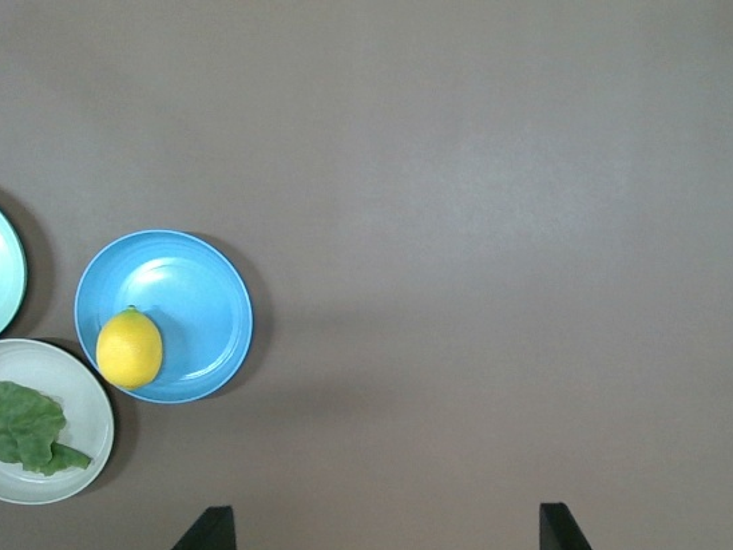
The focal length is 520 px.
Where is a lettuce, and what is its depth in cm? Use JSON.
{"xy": [26, 427], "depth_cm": 60.2}
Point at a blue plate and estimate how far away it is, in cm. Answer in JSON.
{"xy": [193, 288], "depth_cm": 60.1}
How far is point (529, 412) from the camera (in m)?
0.638
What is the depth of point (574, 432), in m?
0.642
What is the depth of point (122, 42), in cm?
57.2
